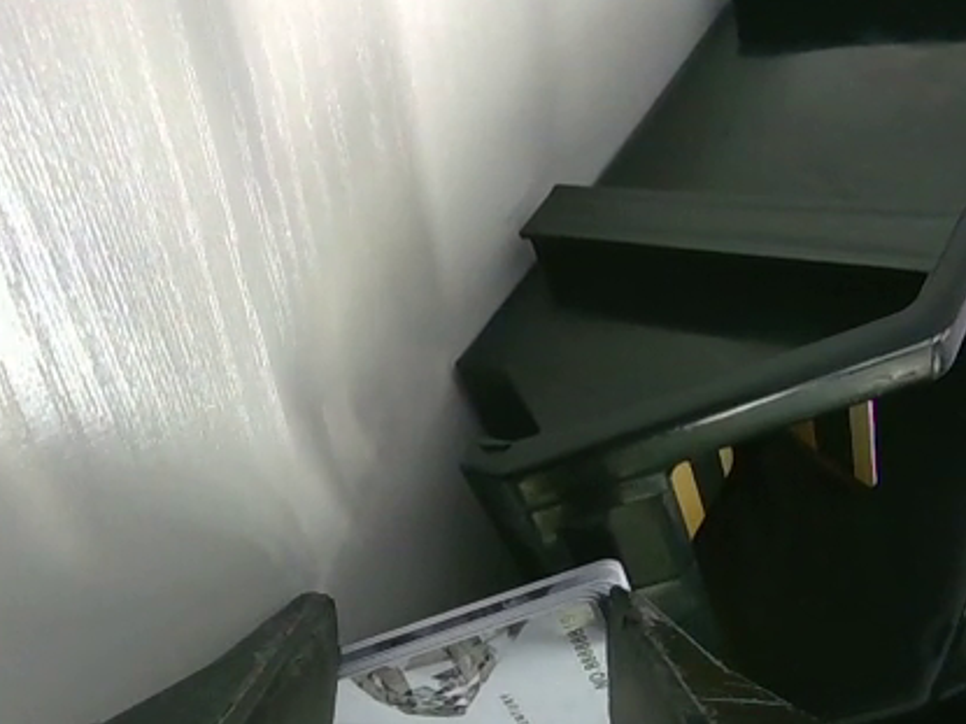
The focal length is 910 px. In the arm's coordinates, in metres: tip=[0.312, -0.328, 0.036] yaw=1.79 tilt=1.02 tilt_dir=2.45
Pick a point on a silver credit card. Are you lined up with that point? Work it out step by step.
Silver credit card: at (508, 692)
Where the gripper would land if it went straight down: (466, 614)
Offset right in the picture ≈ 0.011 m
Offset up in the picture ≈ -0.019 m
Picture right, in the arm's axes = (cos(yaw), sin(yaw)) = (cos(1.79), sin(1.79)) = (-0.217, 0.976)
Picture up, in the arm's axes = (-sin(yaw), cos(yaw)) = (-0.976, -0.217)
Move = offset right · picture right + offset up · picture up = 0.011 · (-0.217, 0.976) + (-0.019) · (-0.976, -0.217) = (0.016, 0.015) m
Target = tip + move = (0.312, -0.328) + (0.016, 0.015) = (0.328, -0.313) m
Distance to move = √(0.016² + 0.015²) = 0.022 m
Lined up (within 0.02 m)? 0.022 ≥ 0.02, so no
